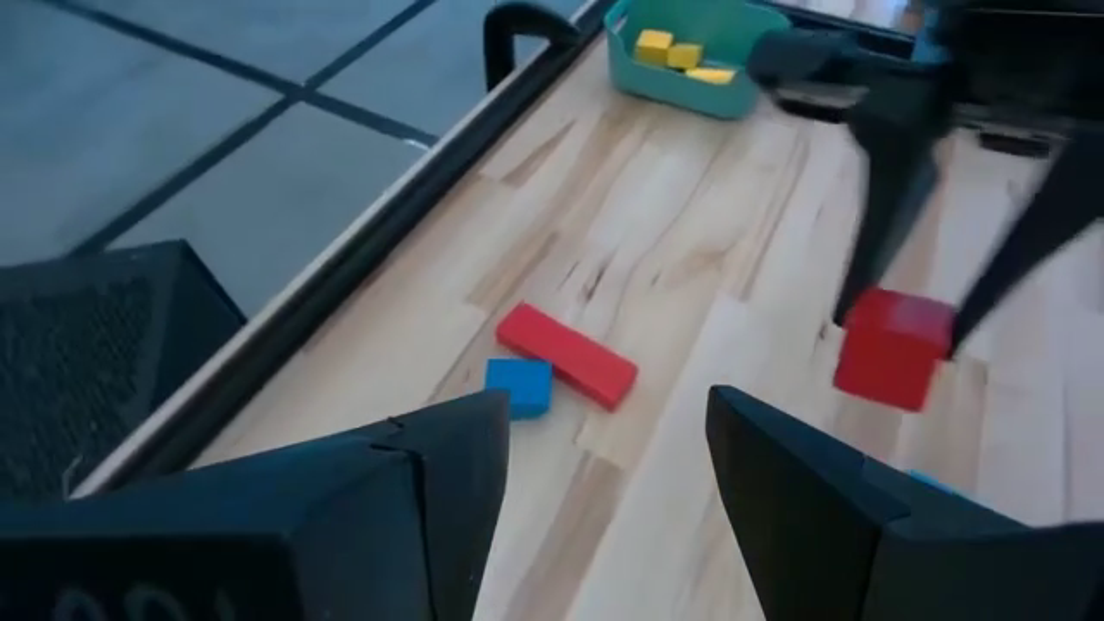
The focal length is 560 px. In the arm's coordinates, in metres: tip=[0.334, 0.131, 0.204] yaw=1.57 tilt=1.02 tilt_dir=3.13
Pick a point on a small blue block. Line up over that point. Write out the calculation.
Small blue block: at (535, 380)
Where the gripper would land: below the image
Offset right in the image ≈ -0.021 m
Offset up in the image ≈ 0.124 m
Image right, in the arm's axes = (cos(yaw), sin(yaw)) = (cos(1.57), sin(1.57)) = (0.001, 1.000)
Image up, in the arm's axes = (-sin(yaw), cos(yaw)) = (-1.000, 0.001)
Move = offset right * image right + offset up * image up = -0.021 * (0.001, 1.000) + 0.124 * (-1.000, 0.001) = (-0.124, -0.021) m
Target = tip + move = (0.334, 0.131) + (-0.124, -0.021) = (0.210, 0.110) m
Length of the move = sqrt((-0.124)^2 + (-0.021)^2) = 0.126 m
Already lined up (within 0.02 m)? 0.126 >= 0.02, so no
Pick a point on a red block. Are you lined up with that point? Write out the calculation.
Red block: at (599, 373)
Where the gripper would land: below the image
Offset right in the image ≈ 0.018 m
Offset up in the image ≈ 0.132 m
Image right, in the arm's axes = (cos(yaw), sin(yaw)) = (cos(1.57), sin(1.57)) = (0.001, 1.000)
Image up, in the arm's axes = (-sin(yaw), cos(yaw)) = (-1.000, 0.001)
Move = offset right * image right + offset up * image up = 0.018 * (0.001, 1.000) + 0.132 * (-1.000, 0.001) = (-0.132, 0.018) m
Target = tip + move = (0.334, 0.131) + (-0.132, 0.018) = (0.202, 0.149) m
Length of the move = sqrt((-0.132)^2 + 0.018^2) = 0.133 m
Lined up (within 0.02 m)? 0.133 >= 0.02, so no
